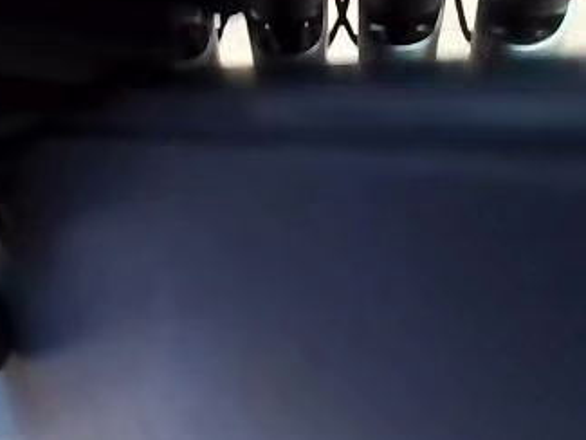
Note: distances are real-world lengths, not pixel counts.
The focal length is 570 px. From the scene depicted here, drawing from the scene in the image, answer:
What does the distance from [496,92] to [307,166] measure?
20 millimetres

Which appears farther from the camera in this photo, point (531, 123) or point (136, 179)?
point (136, 179)

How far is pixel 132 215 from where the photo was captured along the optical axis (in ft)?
0.250

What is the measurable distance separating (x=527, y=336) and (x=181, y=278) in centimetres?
4.2

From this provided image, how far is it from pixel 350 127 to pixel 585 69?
21 millimetres

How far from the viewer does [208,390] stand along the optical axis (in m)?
0.073

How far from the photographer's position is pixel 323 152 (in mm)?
63

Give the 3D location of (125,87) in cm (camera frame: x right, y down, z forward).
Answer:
(-2.1, -1.6, 7.5)

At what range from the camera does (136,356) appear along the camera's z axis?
0.080m

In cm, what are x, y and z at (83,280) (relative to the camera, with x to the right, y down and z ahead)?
(-3.1, 0.9, 8.3)

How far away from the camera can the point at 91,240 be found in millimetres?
81

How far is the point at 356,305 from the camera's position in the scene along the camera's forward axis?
62mm

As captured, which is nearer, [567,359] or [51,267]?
[567,359]

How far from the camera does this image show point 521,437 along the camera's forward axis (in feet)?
0.177

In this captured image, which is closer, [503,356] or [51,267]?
[503,356]

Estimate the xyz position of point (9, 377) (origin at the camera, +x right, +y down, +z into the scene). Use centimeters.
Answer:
(-5.2, 2.8, 9.8)

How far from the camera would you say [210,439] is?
0.243 ft

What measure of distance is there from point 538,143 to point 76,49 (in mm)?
48

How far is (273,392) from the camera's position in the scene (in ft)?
0.222
